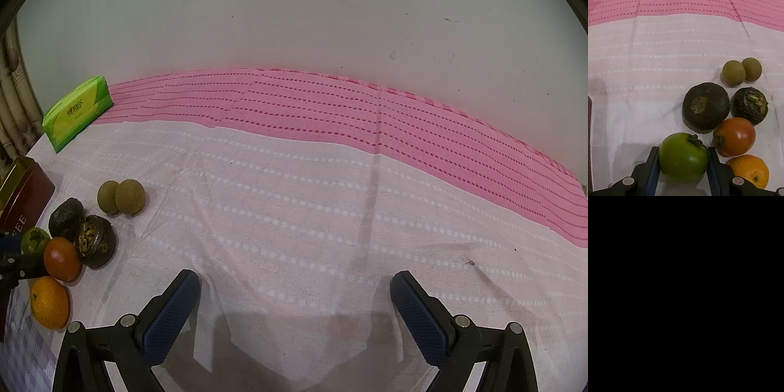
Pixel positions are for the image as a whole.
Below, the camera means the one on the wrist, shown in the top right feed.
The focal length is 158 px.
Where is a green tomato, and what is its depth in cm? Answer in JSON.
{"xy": [683, 158], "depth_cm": 9.7}
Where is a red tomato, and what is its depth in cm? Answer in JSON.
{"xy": [735, 136], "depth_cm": 11.3}
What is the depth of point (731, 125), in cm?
11.7
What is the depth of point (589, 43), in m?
0.17
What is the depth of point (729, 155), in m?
0.12
